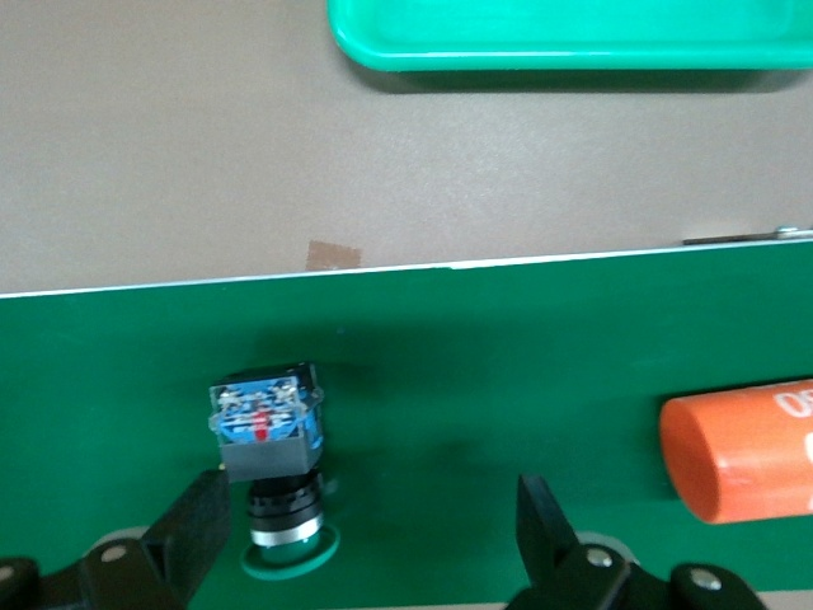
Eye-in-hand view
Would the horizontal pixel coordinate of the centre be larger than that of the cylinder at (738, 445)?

no

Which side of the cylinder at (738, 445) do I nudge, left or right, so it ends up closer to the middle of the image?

right

